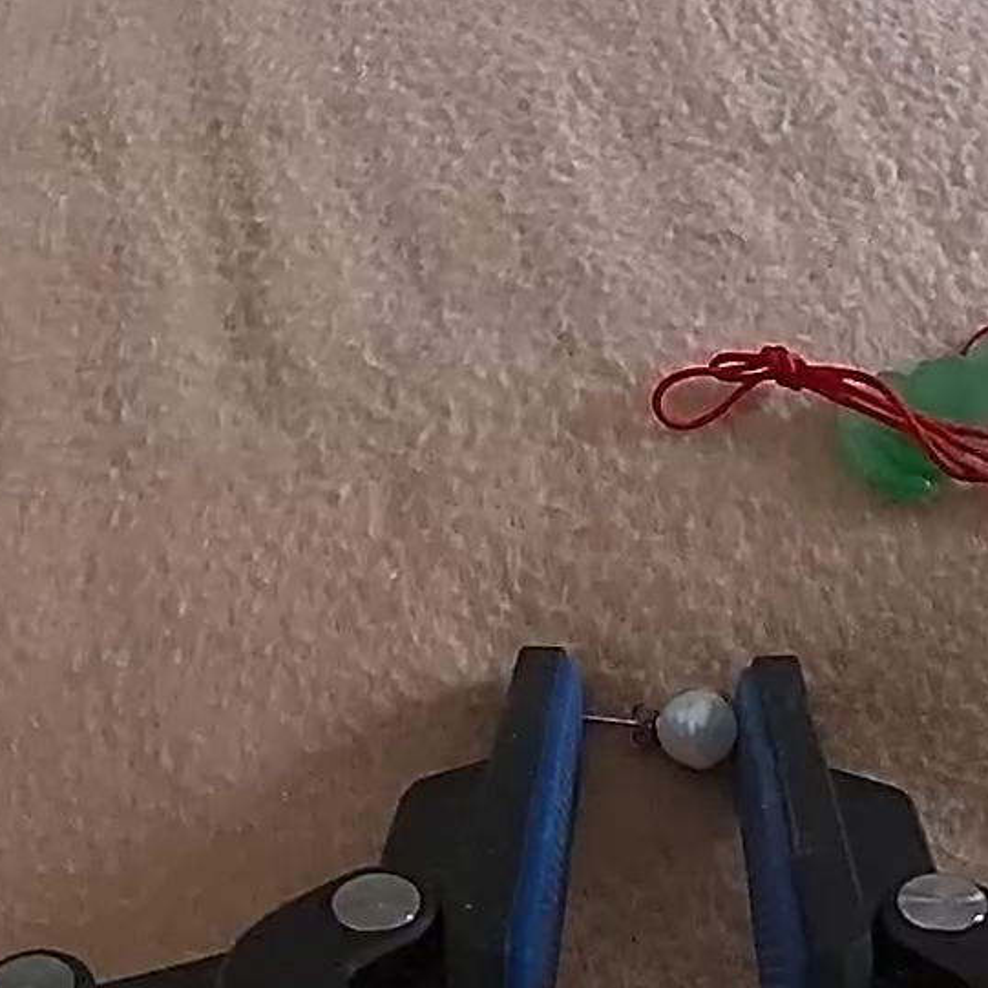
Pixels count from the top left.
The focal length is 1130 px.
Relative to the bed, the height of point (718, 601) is 0.000 m.
